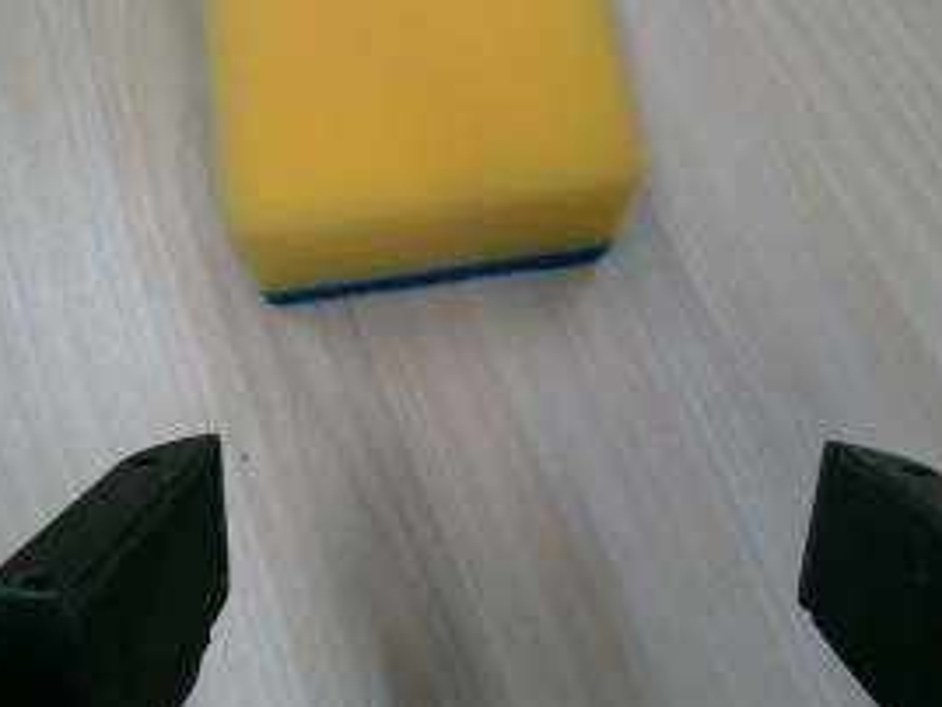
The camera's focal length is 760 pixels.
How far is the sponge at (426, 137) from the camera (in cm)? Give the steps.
Actual size ≈ 7.0 cm
Opposite edges: (214, 154), (633, 122)
Size in the image = √((633 - 214)² + (154 - 122)²) = 420 px
Distance = focal length · actual size / size in the image = 760 · 7.0 / 420 = 12.7 cm
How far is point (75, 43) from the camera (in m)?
0.17
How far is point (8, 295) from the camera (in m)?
0.15
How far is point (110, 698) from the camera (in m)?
0.07
